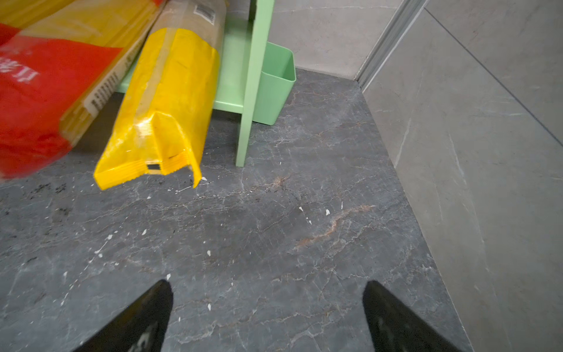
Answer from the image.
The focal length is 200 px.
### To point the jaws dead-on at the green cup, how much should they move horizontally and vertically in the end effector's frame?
Right by 0.2 cm; up by 6.8 cm.

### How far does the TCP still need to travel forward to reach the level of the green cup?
~27.5 cm.

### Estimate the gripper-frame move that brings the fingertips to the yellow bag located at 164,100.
Left by 7.9 cm; up by 6.9 cm; forward by 8.9 cm.

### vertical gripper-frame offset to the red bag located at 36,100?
Up by 7.1 cm.

